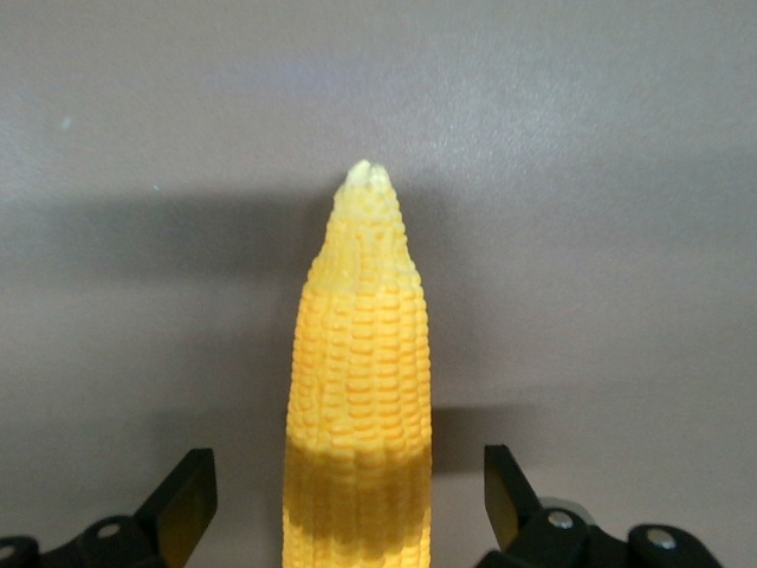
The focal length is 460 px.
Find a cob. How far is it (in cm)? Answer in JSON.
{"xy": [357, 401], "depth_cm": 13.0}
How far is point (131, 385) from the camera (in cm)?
16.7
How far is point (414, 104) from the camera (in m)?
0.15
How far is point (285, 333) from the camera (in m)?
0.16
